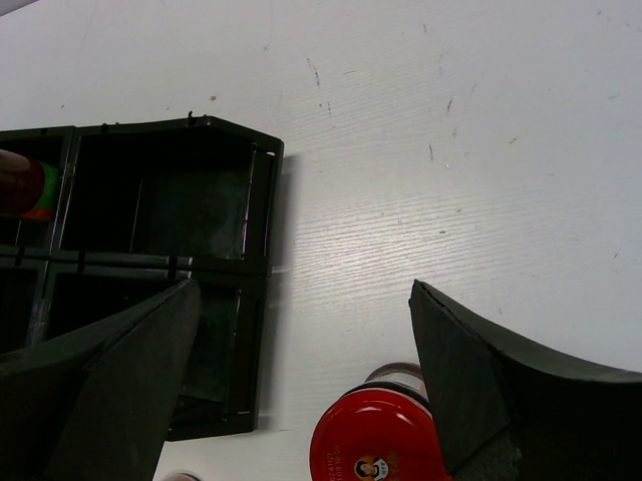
How far left or right should I steer the arm to line up with the red-lidded jar near column 377, row 435? Use cm. Number only. Positive means right.
3.2
